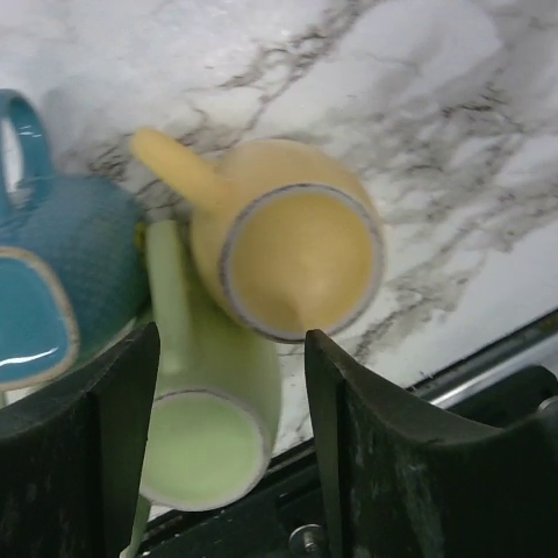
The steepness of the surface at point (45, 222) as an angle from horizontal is 80 deg.
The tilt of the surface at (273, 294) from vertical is 86 deg.
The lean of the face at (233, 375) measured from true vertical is 26 deg.
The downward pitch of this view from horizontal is 71 deg.
